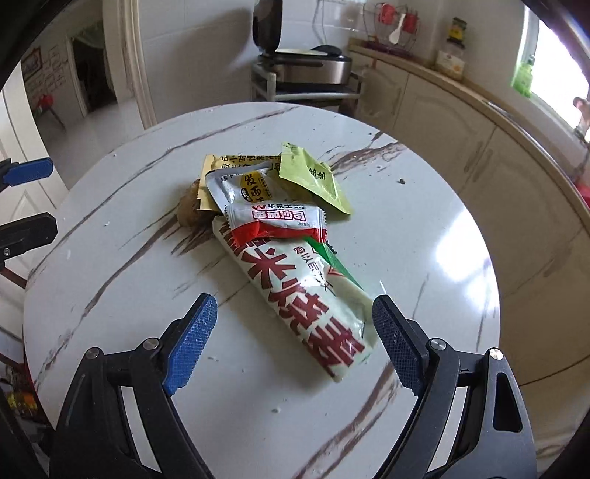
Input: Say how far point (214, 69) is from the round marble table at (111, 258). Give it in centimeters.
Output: 94.6 cm
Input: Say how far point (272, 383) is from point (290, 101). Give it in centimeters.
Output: 85.9 cm
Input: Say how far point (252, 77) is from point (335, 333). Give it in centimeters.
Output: 103.4 cm
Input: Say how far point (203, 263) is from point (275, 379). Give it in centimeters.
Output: 9.5 cm
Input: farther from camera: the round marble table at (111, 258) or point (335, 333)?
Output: the round marble table at (111, 258)
